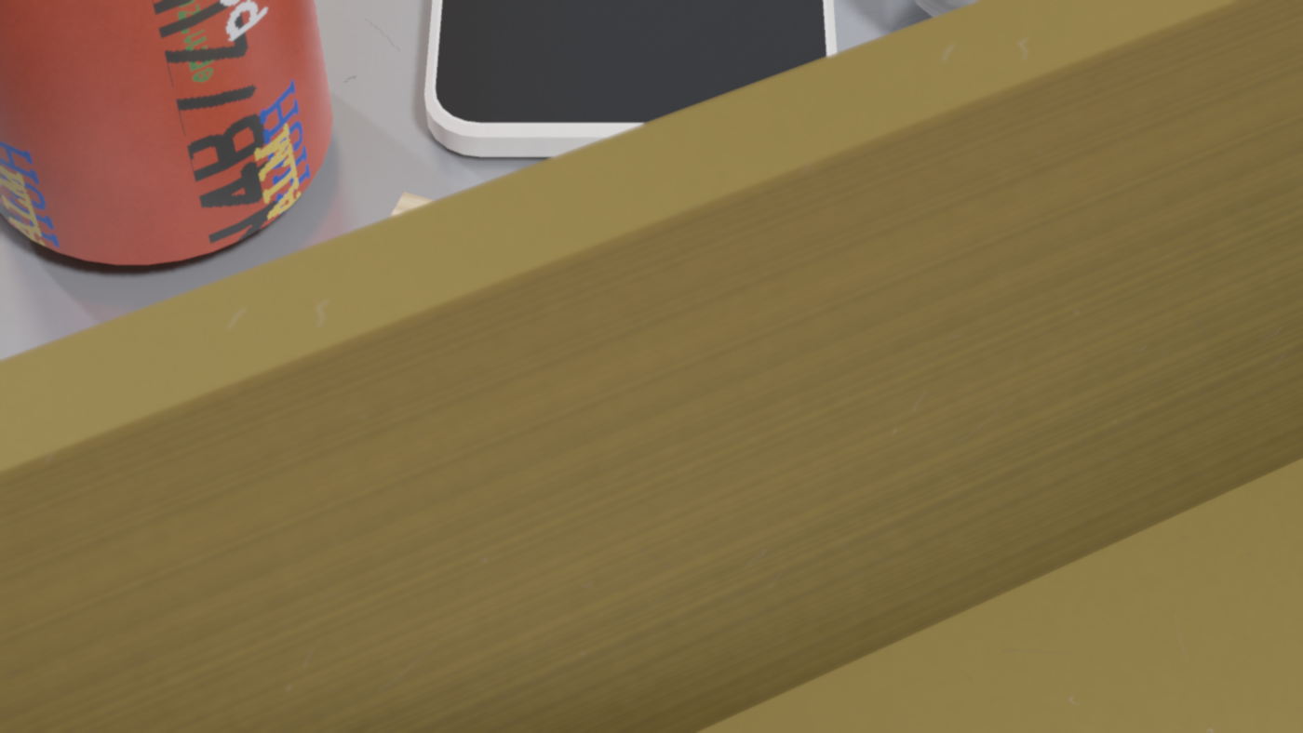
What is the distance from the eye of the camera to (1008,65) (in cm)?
24.8

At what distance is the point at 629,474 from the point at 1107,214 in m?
0.066

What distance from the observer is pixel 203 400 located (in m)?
0.221

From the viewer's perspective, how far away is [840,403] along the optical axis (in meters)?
0.279

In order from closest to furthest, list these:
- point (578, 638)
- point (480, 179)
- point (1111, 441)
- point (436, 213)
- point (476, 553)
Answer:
point (436, 213), point (476, 553), point (578, 638), point (1111, 441), point (480, 179)

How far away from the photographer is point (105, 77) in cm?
34.4

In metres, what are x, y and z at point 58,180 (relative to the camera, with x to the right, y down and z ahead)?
(-0.095, -0.030, 0.364)

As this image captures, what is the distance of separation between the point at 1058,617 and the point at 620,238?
0.444ft

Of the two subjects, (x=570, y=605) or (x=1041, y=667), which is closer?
(x=570, y=605)

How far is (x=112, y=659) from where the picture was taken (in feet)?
0.809

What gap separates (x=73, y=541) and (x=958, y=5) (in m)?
0.221

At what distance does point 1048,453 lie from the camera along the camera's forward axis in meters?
0.315

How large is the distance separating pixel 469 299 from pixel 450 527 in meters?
0.039

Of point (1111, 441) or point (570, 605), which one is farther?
point (1111, 441)

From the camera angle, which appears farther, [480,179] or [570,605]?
[480,179]

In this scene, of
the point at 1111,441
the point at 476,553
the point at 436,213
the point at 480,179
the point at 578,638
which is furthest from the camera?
the point at 480,179

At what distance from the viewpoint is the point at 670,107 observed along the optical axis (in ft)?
1.304

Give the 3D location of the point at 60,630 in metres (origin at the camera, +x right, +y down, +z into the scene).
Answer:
(-0.062, 0.028, 0.238)

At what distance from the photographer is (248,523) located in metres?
0.240

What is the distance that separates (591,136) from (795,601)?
0.114 meters

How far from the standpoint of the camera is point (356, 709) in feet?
0.915

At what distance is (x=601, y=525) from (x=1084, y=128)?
0.074 meters

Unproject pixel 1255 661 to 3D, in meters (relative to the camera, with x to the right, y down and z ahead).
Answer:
(0.090, 0.044, 0.336)
